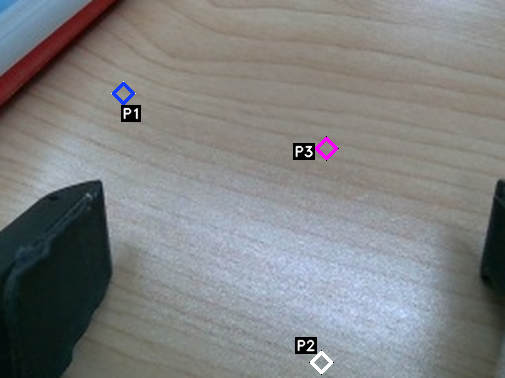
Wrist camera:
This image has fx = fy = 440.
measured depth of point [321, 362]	9.3cm
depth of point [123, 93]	12.5cm
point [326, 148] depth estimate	11.6cm
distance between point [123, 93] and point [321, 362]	8.9cm
